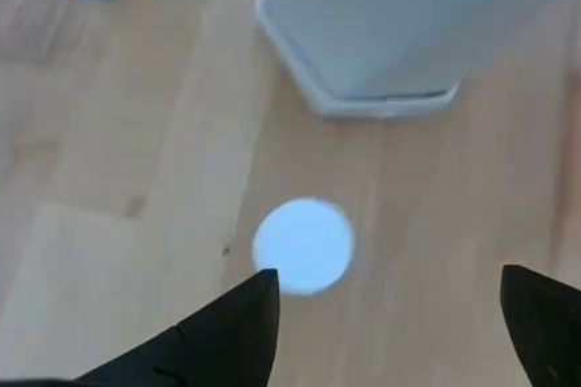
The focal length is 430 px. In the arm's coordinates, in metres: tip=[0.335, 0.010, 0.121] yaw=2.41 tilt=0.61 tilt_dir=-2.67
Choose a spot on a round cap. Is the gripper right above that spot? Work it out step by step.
Round cap: pixel (305, 234)
Spot straight below the gripper: (339, 286)
Gap right in the image ~ -0.013 m
Gap up in the image ~ 0.019 m
Image right, in the arm's axes = (cos(yaw), sin(yaw)) = (cos(2.41), sin(2.41)) = (-0.744, 0.668)
Image up, in the arm's axes = (-sin(yaw), cos(yaw)) = (-0.668, -0.744)
Move = gap right * image right + gap up * image up = -0.013 * (-0.744, 0.668) + 0.019 * (-0.668, -0.744) = (-0.003, -0.023) m
Target = tip + move = (0.335, 0.010) + (-0.003, -0.023) = (0.332, -0.013) m
Distance to move = sqrt((-0.003)**2 + (-0.023)**2) = 0.023 m
Lined up (within 0.02 m)? 0.023 >= 0.02, so no
